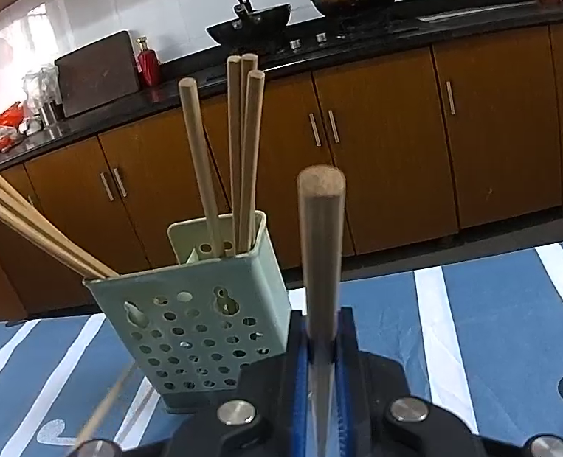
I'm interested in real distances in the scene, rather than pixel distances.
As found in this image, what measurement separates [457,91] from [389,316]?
112.8 centimetres

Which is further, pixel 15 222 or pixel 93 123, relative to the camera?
pixel 93 123

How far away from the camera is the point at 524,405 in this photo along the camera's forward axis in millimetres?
266

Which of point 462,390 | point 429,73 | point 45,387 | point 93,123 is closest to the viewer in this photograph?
point 462,390

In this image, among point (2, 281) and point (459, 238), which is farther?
point (2, 281)

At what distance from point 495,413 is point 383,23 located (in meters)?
1.519

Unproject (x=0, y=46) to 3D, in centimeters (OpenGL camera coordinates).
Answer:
(-149.4, 92.2, -190.2)

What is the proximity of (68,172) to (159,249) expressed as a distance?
0.452m

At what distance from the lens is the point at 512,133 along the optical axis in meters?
1.339

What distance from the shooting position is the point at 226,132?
1.430 metres

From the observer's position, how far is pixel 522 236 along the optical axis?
146.9cm

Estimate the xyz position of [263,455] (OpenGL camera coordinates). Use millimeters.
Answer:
(-4, -38, -69)

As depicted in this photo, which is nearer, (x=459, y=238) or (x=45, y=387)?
(x=45, y=387)

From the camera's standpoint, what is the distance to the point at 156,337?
1.047 feet

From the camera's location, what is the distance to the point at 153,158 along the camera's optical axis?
1.487 metres

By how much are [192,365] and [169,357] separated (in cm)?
1.9

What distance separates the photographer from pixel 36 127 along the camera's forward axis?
195.8cm

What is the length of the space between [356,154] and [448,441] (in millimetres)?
1409

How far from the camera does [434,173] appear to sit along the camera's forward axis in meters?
1.436

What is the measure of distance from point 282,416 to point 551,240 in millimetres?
1609

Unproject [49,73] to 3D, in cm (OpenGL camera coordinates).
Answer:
(-111.4, 71.6, -185.6)

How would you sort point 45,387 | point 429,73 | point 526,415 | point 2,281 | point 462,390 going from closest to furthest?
point 526,415 < point 462,390 < point 45,387 < point 429,73 < point 2,281

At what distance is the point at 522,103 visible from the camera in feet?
4.226
